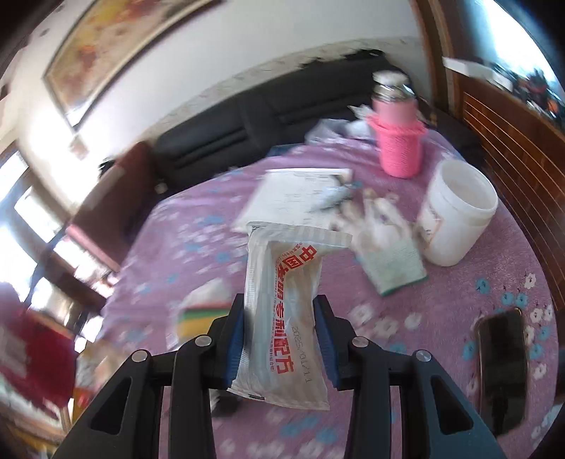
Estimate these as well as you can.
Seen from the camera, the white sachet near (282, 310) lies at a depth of 0.124 m.
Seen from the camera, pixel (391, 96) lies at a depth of 0.236 m.
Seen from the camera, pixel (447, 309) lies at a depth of 0.192 m.
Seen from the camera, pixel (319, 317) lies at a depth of 0.103 m.
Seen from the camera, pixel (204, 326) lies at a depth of 0.251 m.
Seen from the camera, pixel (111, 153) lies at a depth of 1.540 m.
